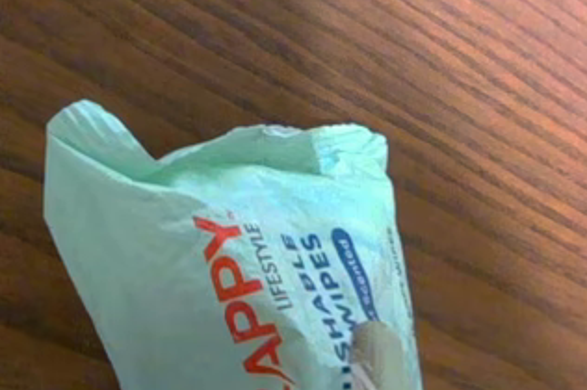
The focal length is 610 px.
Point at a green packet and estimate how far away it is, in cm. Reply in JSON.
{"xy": [231, 244], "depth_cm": 7.6}
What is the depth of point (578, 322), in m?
0.178
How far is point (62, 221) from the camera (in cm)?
8.5
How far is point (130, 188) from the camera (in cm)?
7.9
